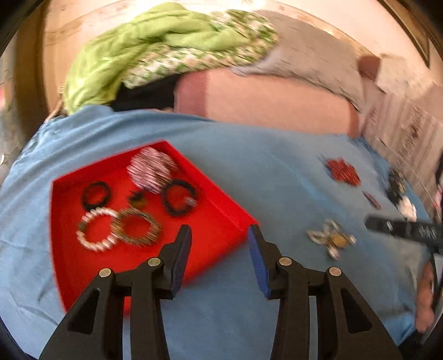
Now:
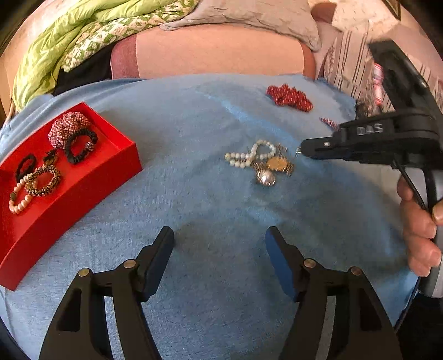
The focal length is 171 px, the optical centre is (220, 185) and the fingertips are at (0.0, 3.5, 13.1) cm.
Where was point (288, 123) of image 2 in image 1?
[344, 200]
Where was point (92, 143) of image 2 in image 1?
[195, 201]
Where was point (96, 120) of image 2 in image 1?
[188, 169]
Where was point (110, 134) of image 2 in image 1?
[211, 193]
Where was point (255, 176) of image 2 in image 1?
[327, 251]
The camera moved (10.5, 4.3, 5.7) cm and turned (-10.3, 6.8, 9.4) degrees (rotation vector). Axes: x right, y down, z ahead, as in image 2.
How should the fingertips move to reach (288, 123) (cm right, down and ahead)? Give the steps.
Same point in image 1: (344, 200)
Lens distortion: too large to triangulate
Depth ≈ 25.4 cm
Right of the camera ≈ 11.2 cm
Down from the camera ≈ -10.2 cm
Offset = (right, down, depth) - fingertips = (11.2, -10.2, 25.4) - (0.0, 3.5, 13.1) = (11.2, -13.7, 12.3) cm
Would the fingertips close on that exact spot? no
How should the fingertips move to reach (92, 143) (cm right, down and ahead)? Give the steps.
Same point in image 1: (195, 201)
Lens distortion: too large to triangulate
Depth ≈ 17.2 cm
Right of the camera ≈ -16.7 cm
Down from the camera ≈ -5.4 cm
Offset = (right, down, depth) - fingertips = (-16.7, -5.4, 17.2) - (0.0, 3.5, 13.1) = (-16.7, -8.9, 4.1) cm
Would the fingertips close on that exact spot? no
